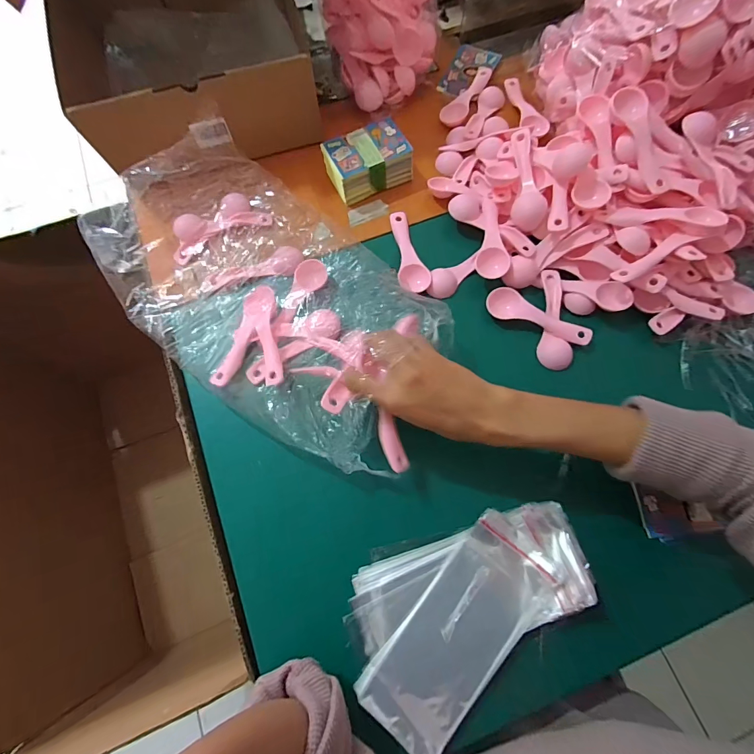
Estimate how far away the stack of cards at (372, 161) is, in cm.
45.3
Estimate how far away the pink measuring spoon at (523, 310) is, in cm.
40.4
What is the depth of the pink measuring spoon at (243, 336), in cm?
39.2
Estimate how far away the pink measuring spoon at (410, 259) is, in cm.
42.9
